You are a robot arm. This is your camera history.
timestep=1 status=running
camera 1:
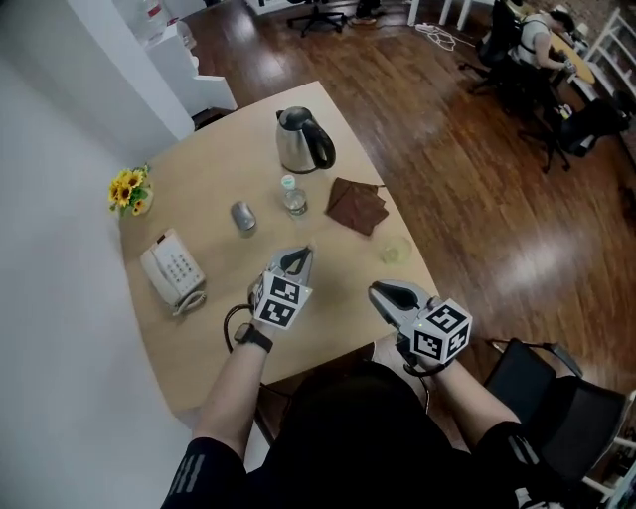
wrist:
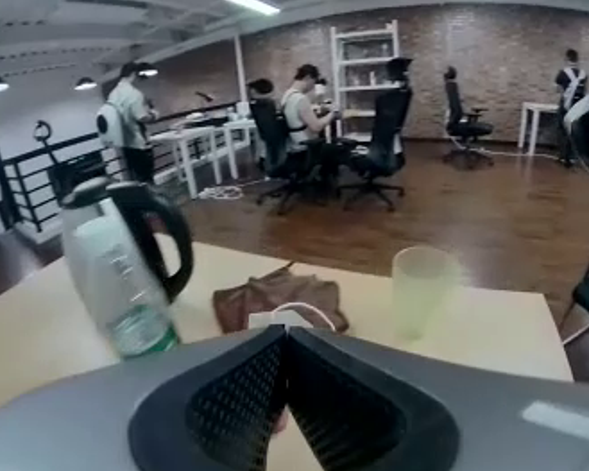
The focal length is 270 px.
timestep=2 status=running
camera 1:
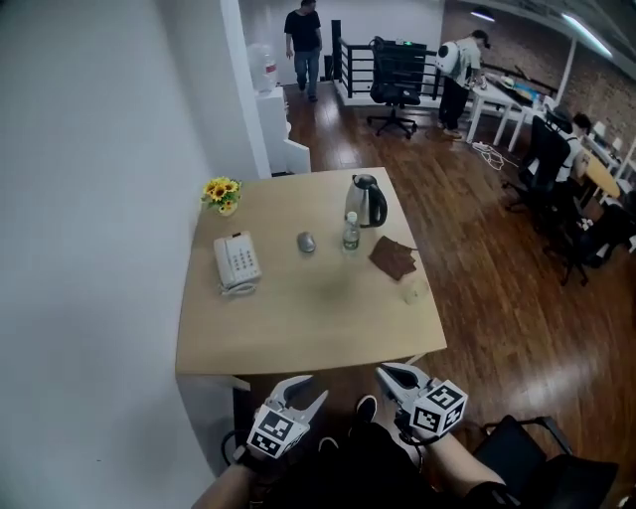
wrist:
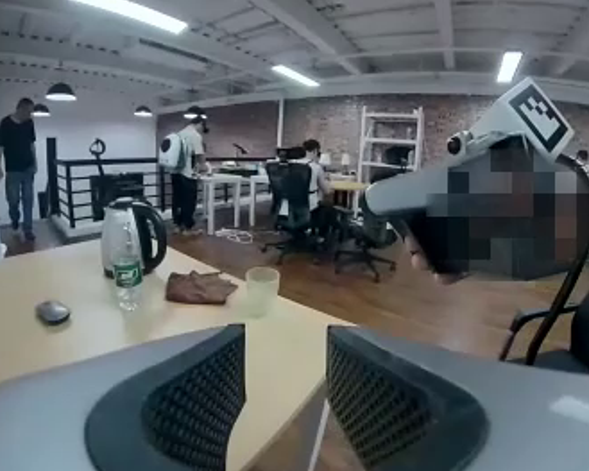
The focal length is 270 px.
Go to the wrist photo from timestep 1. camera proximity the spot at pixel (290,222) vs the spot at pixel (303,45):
The spot at pixel (290,222)
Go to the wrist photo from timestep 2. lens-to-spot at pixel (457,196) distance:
0.18 metres
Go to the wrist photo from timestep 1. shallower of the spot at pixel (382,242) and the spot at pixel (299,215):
The spot at pixel (382,242)
